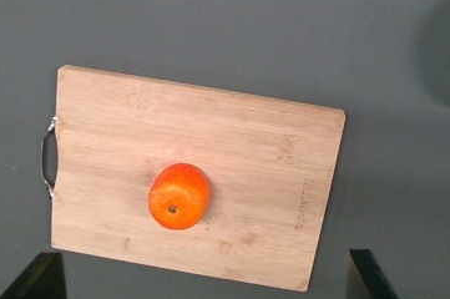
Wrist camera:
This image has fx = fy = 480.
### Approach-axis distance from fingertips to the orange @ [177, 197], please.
13.9 in

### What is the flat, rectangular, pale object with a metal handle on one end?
It is a wooden cutting board.

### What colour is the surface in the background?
Dark grey

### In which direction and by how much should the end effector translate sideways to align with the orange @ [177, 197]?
Left by 2.2 in

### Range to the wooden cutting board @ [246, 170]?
22.4 in

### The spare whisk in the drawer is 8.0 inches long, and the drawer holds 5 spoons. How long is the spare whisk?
8.0 inches

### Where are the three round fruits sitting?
There is only one round fruit, and it is sitting on the board.

